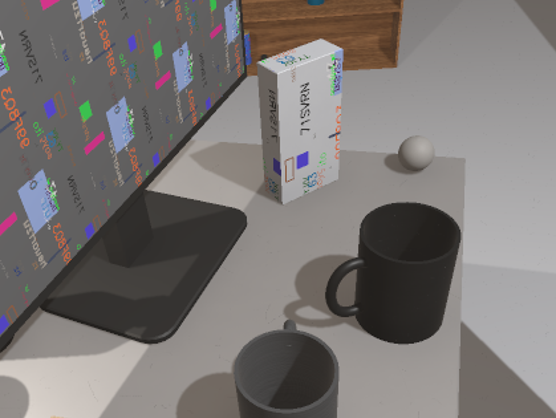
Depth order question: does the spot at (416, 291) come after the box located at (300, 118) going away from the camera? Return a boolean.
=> false
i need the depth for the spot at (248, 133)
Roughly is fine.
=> 2166 millimeters
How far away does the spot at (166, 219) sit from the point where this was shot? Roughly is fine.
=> 714 millimeters
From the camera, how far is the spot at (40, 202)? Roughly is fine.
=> 482 millimeters
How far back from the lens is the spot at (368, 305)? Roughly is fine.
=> 557 millimeters
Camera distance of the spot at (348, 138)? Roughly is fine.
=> 2101 millimeters
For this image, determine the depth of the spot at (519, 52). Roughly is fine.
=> 2532 millimeters
